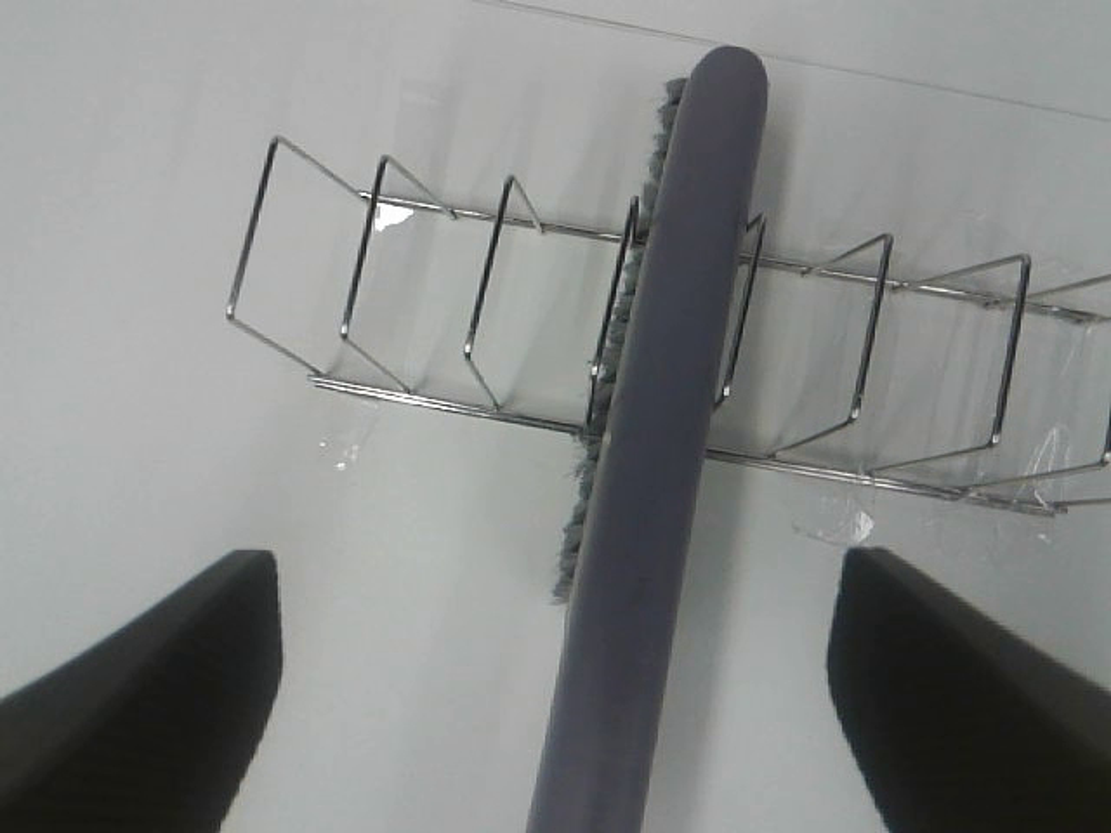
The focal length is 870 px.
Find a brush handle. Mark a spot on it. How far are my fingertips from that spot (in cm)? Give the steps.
Where the fingertips would meet: pixel (557, 612), depth ~ 12.0 cm
Brush handle: pixel (596, 764), depth ~ 23.1 cm
Ahead = object depth - fingertip depth = 23.1 - 12.0 = 11.1 cm
Right of the fingertips ~ 1.0 cm
Down from the fingertips ~ 6.9 cm
Straight-line distance = sqrt(ahead**2 + right**2 + down**2) = sqrt(11.1**2 + 1.0**2 + 6.9**2) = 13.1 cm
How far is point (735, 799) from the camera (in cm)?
34.7
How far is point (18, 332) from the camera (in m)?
0.374
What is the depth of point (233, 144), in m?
0.381
